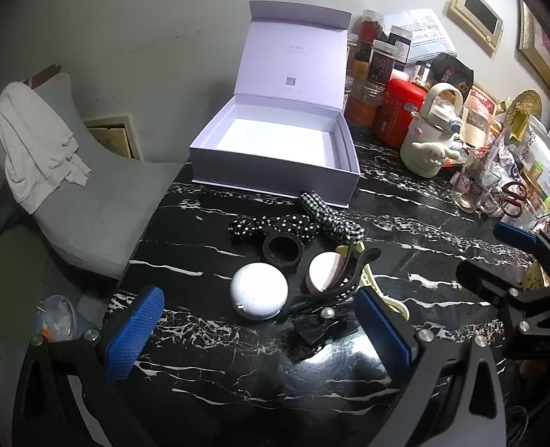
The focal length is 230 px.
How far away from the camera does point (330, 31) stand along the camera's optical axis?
36.8cm

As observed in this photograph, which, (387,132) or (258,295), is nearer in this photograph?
(258,295)

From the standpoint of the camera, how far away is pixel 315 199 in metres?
0.279

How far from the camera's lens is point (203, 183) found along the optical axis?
1.019 ft

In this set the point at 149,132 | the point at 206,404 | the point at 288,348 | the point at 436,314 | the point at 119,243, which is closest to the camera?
the point at 206,404

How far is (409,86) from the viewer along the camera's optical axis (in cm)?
36.5

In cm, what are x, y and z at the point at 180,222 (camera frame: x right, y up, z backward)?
(-11.5, 0.1, -26.3)

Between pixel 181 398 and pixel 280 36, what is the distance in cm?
61.9

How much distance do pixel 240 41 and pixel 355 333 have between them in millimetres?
715

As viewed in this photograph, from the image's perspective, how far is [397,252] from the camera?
269mm

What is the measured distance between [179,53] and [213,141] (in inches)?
18.26

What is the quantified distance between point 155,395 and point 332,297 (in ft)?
0.601

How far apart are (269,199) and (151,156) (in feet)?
2.548

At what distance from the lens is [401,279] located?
0.242m

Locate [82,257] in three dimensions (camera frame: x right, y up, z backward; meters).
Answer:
(-0.567, -0.105, -0.487)

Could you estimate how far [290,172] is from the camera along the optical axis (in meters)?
0.279

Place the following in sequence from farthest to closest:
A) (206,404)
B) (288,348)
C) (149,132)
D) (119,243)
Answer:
(149,132) > (119,243) > (288,348) > (206,404)

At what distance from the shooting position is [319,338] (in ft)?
0.536

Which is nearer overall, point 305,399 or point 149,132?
point 305,399

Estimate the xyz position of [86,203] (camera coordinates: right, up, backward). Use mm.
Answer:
(-635, 64, -574)

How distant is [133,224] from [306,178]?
551 mm

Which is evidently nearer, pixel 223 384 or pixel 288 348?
pixel 223 384

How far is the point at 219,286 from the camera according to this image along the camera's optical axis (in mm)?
218
